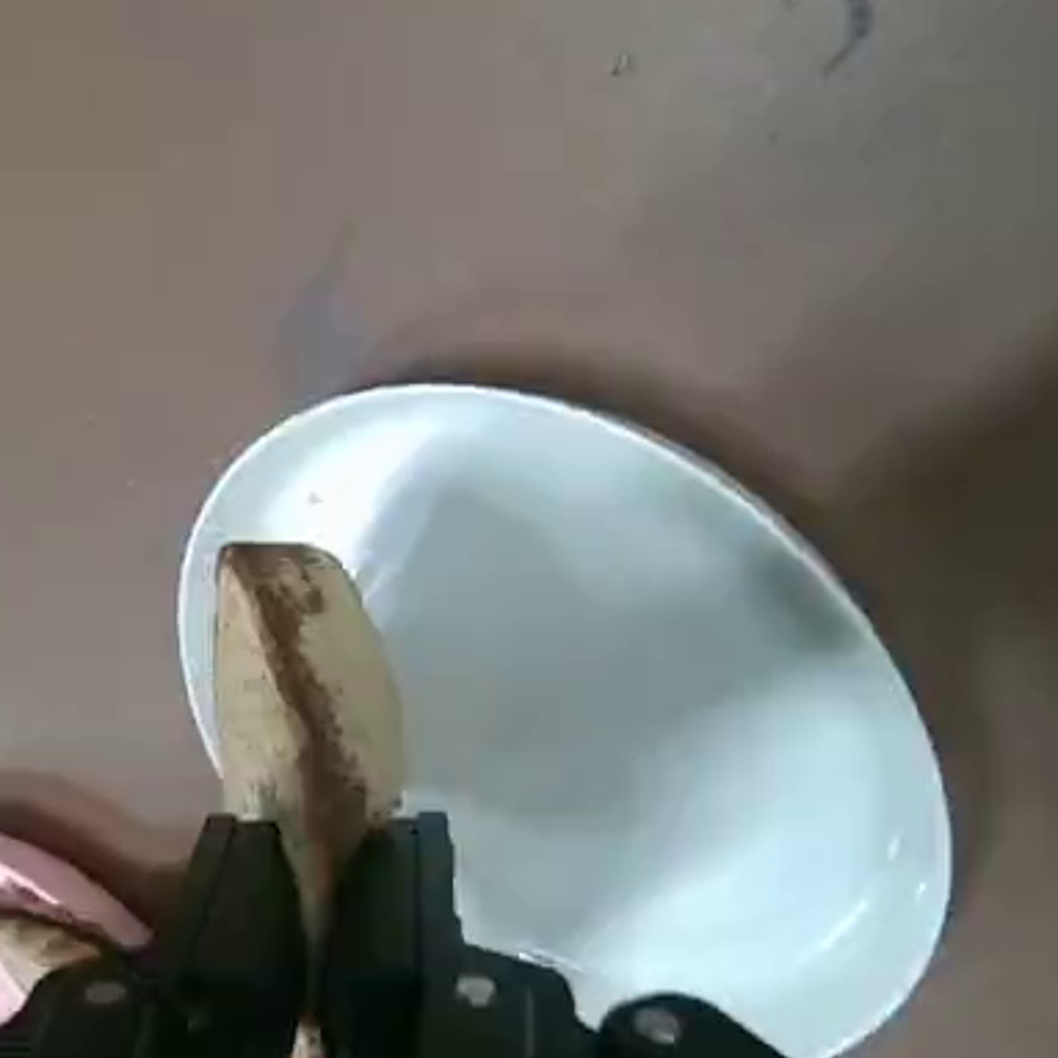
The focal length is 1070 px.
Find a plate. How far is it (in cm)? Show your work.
Location: (667, 733)
Edges: (242, 457), (934, 942)
Size in the image = √((934 − 242)² + (942 − 457)²) = 845 px
Real size ≈ 17.7 cm
Depth = focal length × real size / size in the image = 1070 × 17.7 / 845 = 22.4 cm
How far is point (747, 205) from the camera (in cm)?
18.1
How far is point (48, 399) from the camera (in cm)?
30.2
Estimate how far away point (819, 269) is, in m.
0.179
